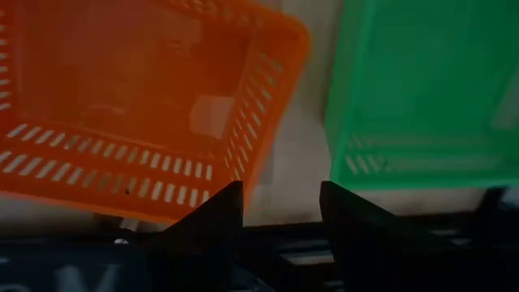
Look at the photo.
| the green basket located at [422, 110] L/R | right |
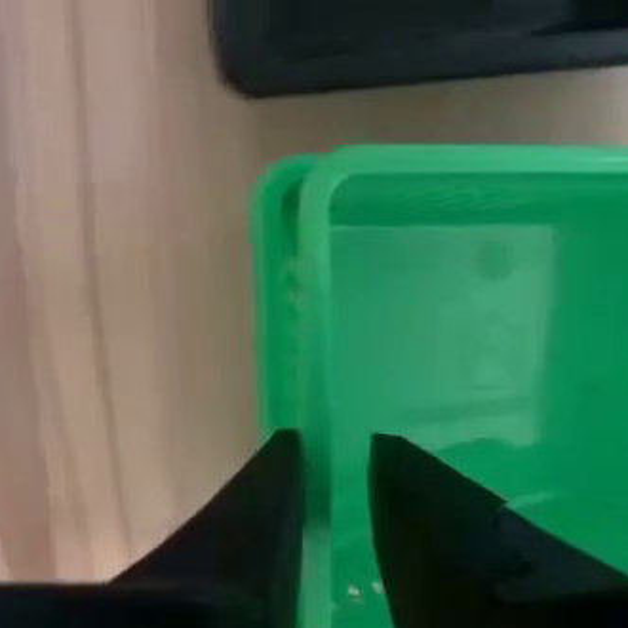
| the green basket located at [594, 314] L/R | right |
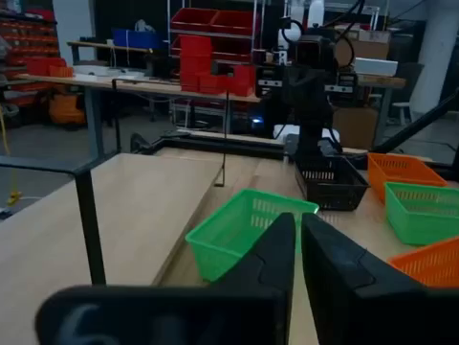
| the black basket located at [334, 186] L/R | right |
